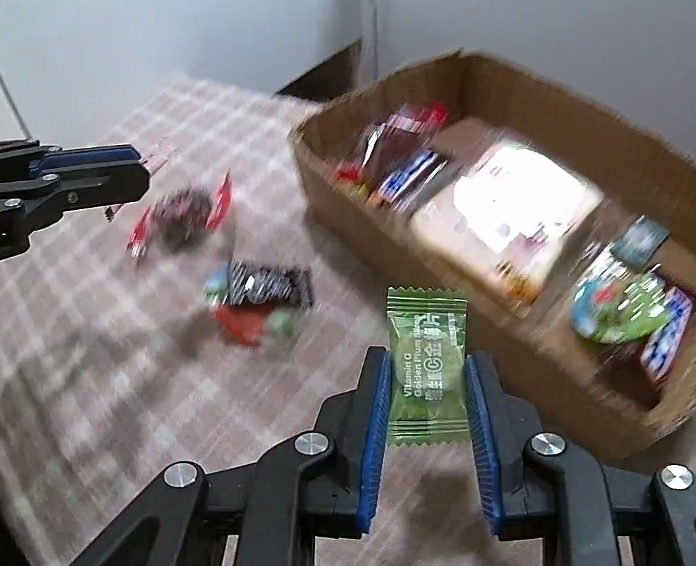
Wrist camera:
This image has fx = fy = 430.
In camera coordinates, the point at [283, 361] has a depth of 231 millimeters.
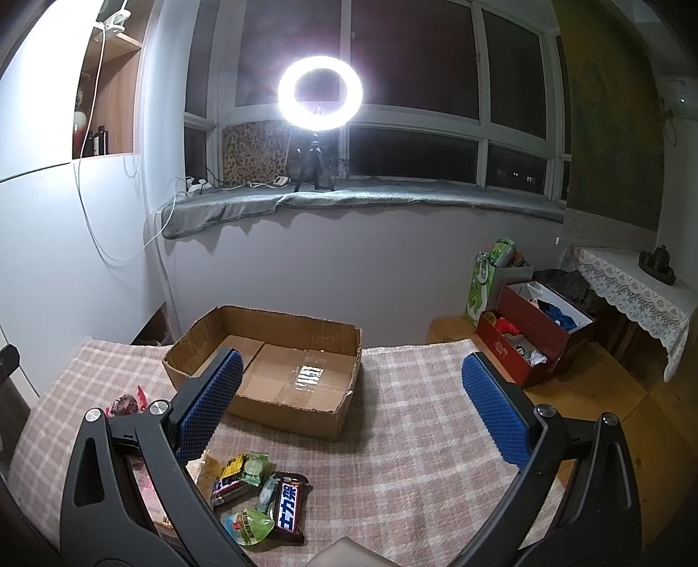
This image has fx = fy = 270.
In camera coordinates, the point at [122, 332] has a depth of 537 millimeters.
